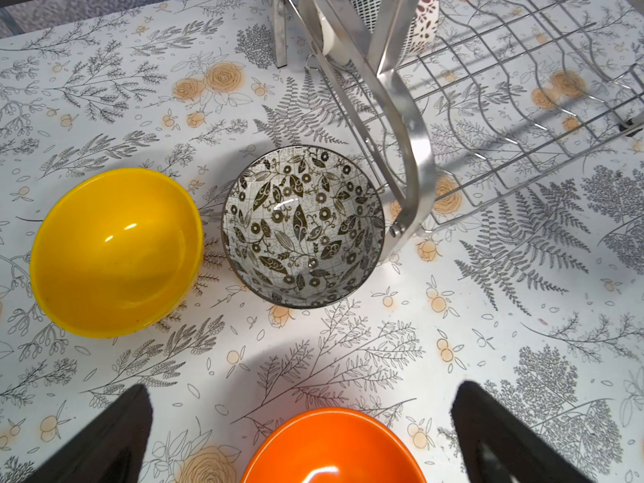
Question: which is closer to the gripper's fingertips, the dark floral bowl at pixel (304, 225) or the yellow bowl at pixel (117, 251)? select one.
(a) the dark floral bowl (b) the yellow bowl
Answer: (a) the dark floral bowl

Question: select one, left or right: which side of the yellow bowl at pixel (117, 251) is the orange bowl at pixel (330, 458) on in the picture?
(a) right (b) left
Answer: (a) right

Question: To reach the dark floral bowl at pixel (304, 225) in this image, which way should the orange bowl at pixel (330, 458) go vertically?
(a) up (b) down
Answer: (a) up

